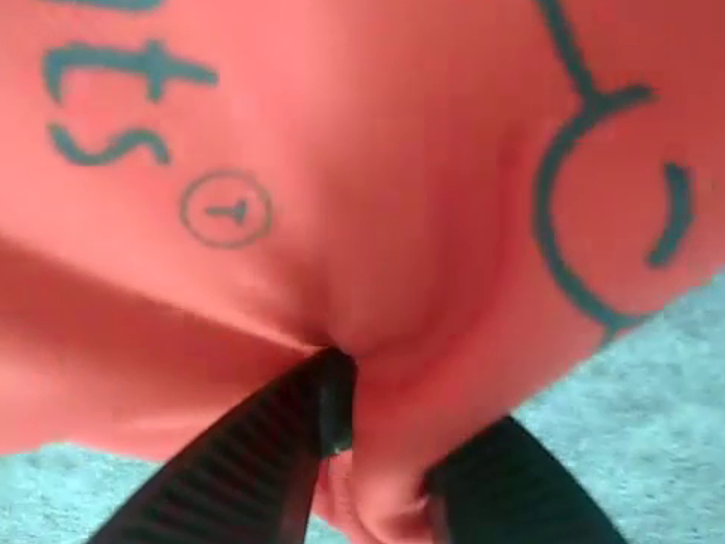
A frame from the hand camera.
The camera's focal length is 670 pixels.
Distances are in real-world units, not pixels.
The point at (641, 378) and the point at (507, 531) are 56 millimeters apart.
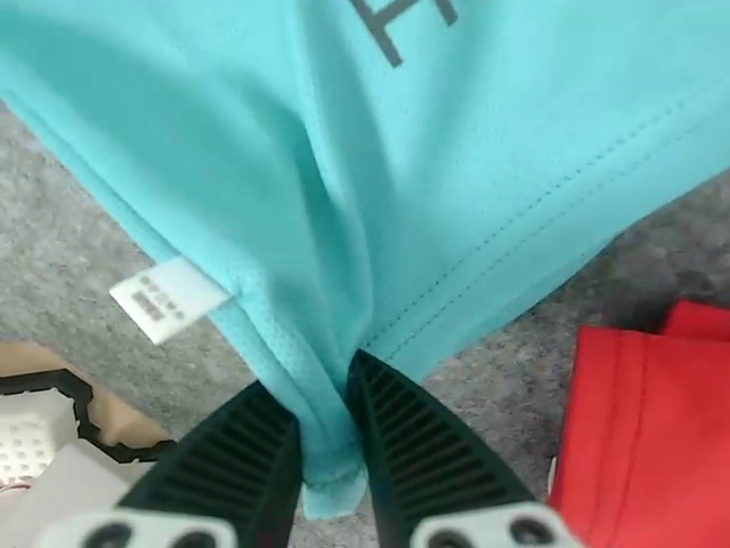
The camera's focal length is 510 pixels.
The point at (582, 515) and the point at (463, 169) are 98 millimeters apart.
